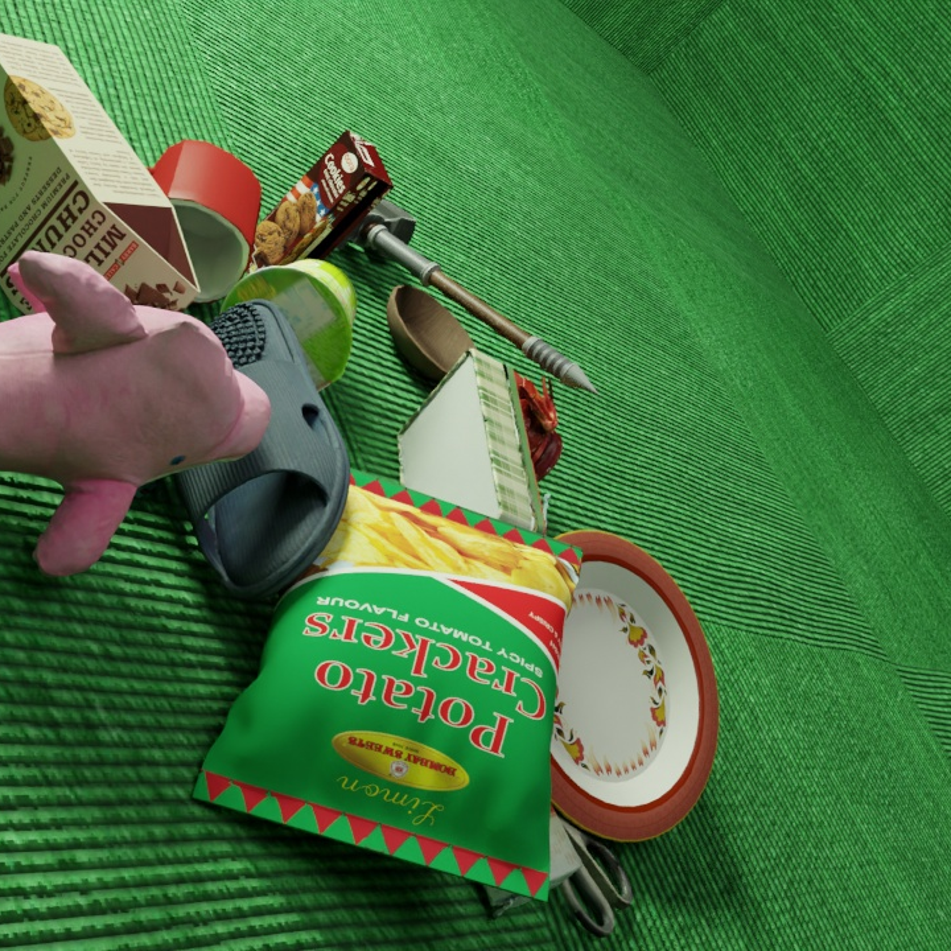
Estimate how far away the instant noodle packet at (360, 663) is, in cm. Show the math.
Edges: (204, 761), (552, 868)
True size: about 21.5 cm
Size in the image = sqrt((552 - 204)^2 + (868 - 761)^2) = 364 px
Focal length: about 1210 px
Depth = focal length * true size / size in the image = 1210 * 21.5 / 364 = 71.5 cm
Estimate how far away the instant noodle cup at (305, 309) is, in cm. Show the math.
Edges: (234, 285), (343, 373)
True size: about 10.7 cm
Size in the image = sqrt((343 - 234)^2 + (373 - 285)^2) = 140 px
Depth = focal length * true size / size in the image = 1210 * 10.7 / 140 = 92.5 cm
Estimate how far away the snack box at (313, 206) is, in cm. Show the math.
Edges: (374, 145), (261, 267)
True size: about 13.5 cm
Size in the image = sqrt((374 - 261)^2 + (267 - 145)^2) = 166 px
Depth = focal length * true size / size in the image = 1210 * 13.5 / 166 = 98.4 cm
